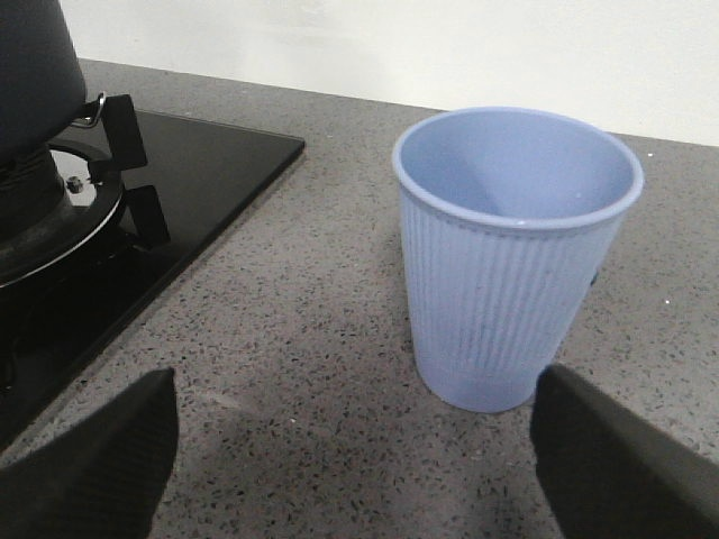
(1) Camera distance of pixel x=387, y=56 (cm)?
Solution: 47 cm
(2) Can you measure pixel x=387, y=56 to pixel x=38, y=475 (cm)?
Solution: 45 cm
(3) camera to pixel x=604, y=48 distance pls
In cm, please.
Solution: 41 cm
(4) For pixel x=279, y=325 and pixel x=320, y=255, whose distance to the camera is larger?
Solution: pixel x=320, y=255
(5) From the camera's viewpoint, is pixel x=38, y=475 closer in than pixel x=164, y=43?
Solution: yes
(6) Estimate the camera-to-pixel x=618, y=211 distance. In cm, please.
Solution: 17 cm
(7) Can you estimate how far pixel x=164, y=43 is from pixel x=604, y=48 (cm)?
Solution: 40 cm
